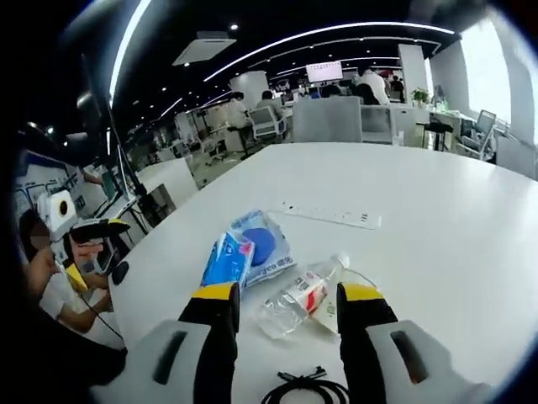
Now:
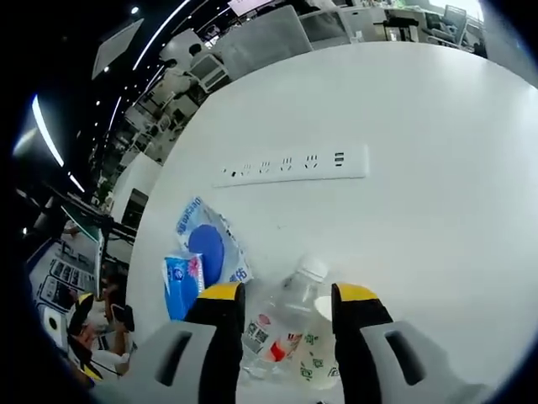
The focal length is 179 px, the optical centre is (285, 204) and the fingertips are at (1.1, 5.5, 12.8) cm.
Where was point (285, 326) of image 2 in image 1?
[322, 281]
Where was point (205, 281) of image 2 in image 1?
[252, 260]
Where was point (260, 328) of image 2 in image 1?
[305, 281]
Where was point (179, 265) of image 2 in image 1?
[232, 244]
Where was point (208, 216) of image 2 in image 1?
[266, 224]
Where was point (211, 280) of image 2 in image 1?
[256, 262]
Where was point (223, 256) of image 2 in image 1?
[273, 249]
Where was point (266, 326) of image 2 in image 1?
[310, 280]
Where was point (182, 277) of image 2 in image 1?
[231, 253]
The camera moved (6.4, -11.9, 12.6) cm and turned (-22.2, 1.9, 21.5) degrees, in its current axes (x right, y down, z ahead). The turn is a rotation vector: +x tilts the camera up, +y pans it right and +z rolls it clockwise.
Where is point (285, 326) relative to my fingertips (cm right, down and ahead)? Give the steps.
Same point in image 1: (322, 281)
Lens distortion: too large to triangulate
Estimated depth ~ 13.3 cm
Right of the camera ~ 0.0 cm
Down from the camera ~ 10.9 cm
Offset = (right, down, depth) - fingertips = (0.0, 10.9, 13.3) - (1.1, 5.5, 12.8) = (-1.1, 5.4, 0.5) cm
Between the fingers? no
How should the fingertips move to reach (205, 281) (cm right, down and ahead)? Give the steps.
Same point in image 1: (252, 260)
Lens distortion: too large to triangulate
Estimated depth ~ 24.2 cm
Right of the camera ~ -12.6 cm
Down from the camera ~ 12.1 cm
Offset = (right, down, depth) - fingertips = (-12.6, 12.1, 24.2) - (1.1, 5.5, 12.8) = (-13.7, 6.6, 11.4) cm
Between the fingers? no
